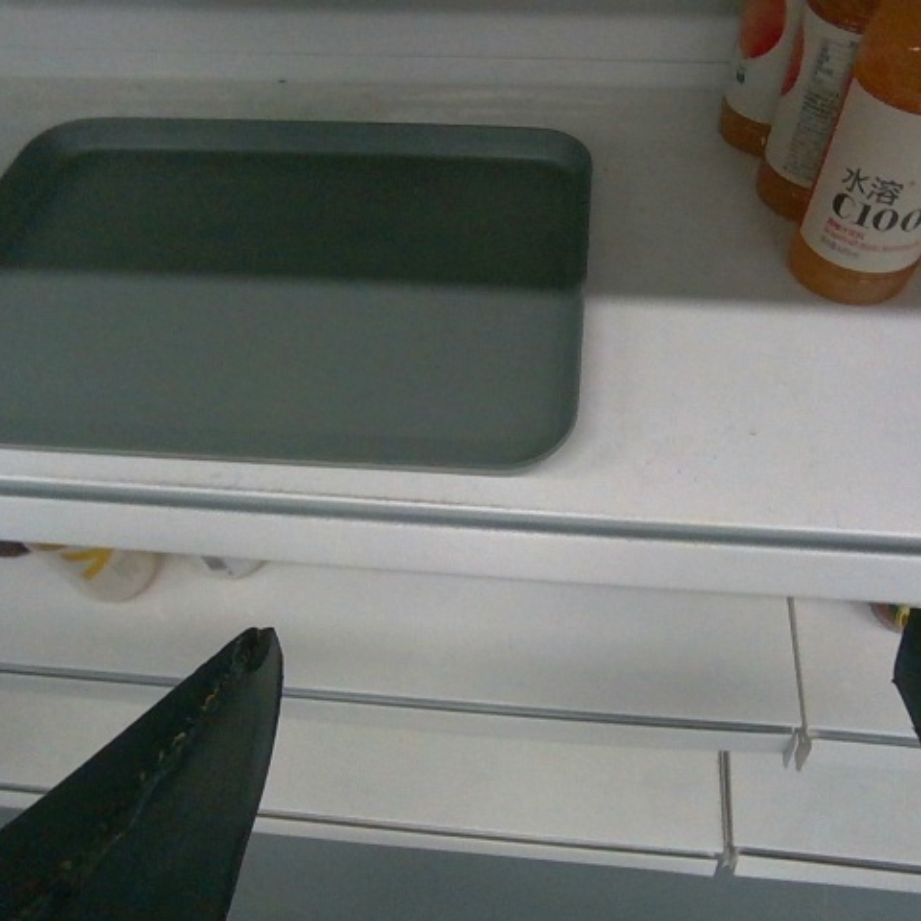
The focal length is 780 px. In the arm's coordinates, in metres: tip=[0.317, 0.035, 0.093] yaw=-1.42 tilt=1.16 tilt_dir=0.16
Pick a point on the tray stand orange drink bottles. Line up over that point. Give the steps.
Tray stand orange drink bottles: pixel (891, 144)
Where the gripper would land: (561, 878)
Offset right in the picture ≈ 0.141 m
Offset up in the picture ≈ 0.265 m
Picture right, in the arm's axes = (cos(yaw), sin(yaw)) = (cos(-1.42), sin(-1.42)) = (0.150, -0.989)
Picture up, in the arm's axes = (-sin(yaw), cos(yaw)) = (0.989, 0.150)
Move = offset right × picture right + offset up × picture up = 0.141 × (0.150, -0.989) + 0.265 × (0.989, 0.150) = (0.283, -0.100) m
Target = tip + move = (0.317, 0.035) + (0.283, -0.100) = (0.600, -0.065) m
Length of the move = √(0.283² + (-0.100)²) = 0.300 m
Lined up already (within 0.02 m)? 0.300 ≥ 0.02, so no
